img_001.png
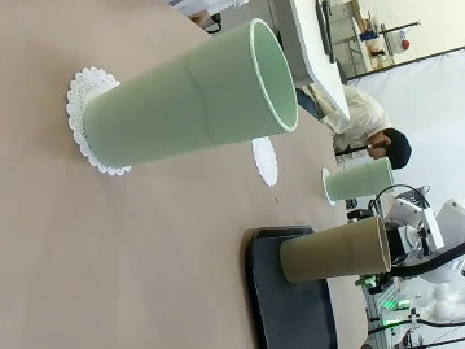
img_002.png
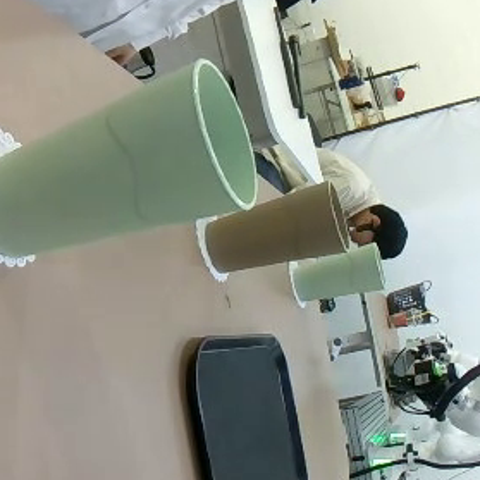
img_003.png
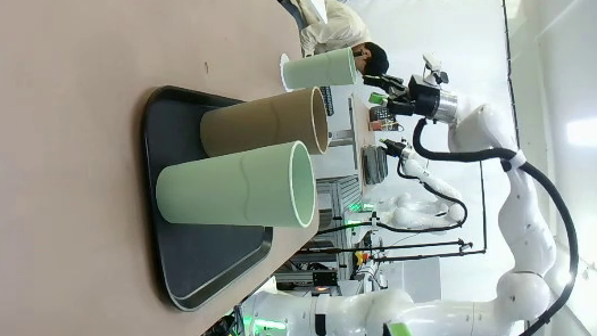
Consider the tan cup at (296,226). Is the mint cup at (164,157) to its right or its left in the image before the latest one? left
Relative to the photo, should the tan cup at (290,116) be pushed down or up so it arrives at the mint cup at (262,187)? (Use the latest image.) down
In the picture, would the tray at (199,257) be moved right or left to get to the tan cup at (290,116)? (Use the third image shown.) right
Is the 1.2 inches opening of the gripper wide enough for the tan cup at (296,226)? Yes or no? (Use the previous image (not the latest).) no
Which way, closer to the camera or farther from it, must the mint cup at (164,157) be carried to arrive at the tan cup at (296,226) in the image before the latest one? farther
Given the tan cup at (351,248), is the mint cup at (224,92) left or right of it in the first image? left
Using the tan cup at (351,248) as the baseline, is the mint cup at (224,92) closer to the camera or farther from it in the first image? closer
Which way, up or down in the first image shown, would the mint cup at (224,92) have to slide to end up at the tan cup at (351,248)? down
